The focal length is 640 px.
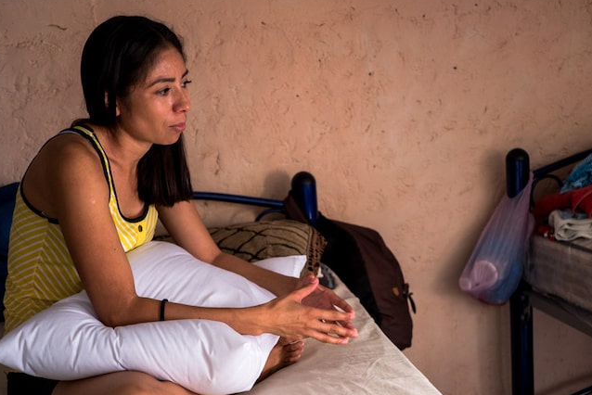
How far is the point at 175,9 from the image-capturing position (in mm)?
2192

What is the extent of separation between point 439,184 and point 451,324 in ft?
1.88

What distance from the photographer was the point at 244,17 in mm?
2242

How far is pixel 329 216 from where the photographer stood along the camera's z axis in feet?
7.83

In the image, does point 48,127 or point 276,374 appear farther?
point 48,127

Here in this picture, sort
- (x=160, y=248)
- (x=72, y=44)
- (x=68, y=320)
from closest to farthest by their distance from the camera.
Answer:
(x=68, y=320), (x=160, y=248), (x=72, y=44)

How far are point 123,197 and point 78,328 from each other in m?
0.39

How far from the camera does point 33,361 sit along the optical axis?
46.5 inches

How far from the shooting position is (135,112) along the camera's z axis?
4.63ft

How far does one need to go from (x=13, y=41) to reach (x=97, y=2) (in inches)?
11.7

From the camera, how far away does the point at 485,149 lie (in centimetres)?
244

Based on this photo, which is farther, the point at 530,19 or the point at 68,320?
the point at 530,19

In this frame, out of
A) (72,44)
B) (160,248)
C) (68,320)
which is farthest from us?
(72,44)

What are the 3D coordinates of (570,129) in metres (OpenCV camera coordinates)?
(1.06, -0.26, 2.46)

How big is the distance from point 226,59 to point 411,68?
2.20 feet

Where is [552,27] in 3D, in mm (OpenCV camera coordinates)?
(960, -637, 2399)

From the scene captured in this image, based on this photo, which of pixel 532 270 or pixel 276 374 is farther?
pixel 532 270

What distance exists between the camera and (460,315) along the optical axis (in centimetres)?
253

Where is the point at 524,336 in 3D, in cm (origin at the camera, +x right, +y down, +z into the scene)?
(86, 52, 239)

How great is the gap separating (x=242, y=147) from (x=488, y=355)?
1.30 meters

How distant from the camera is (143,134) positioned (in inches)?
56.9

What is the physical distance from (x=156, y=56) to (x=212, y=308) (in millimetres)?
550

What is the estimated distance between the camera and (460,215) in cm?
247
